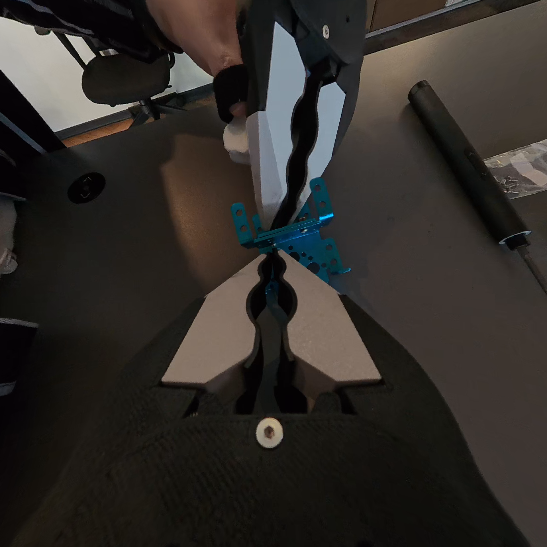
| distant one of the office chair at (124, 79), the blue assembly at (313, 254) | The office chair |
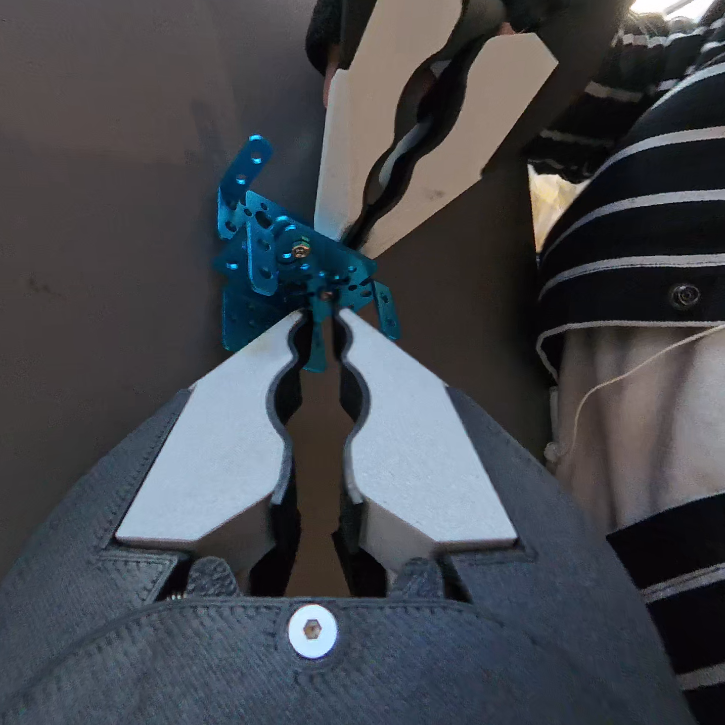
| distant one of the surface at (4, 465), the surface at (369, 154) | The surface at (369, 154) |
